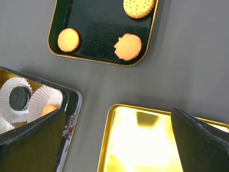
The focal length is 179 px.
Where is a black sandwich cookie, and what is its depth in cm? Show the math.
Pixel: (18, 97)
Edge pixels: (14, 110), (23, 86)
Apparent size = √((23 - 14)² + (110 - 86)²) = 26 px
True size ≈ 4.8 cm
Depth = focal length · true size / apparent size = 179 · 4.8 / 26 = 33.0 cm
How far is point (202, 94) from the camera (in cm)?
24.7
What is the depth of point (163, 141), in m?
0.257
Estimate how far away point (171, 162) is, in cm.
25.2
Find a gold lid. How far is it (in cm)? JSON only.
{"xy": [158, 150], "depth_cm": 25.8}
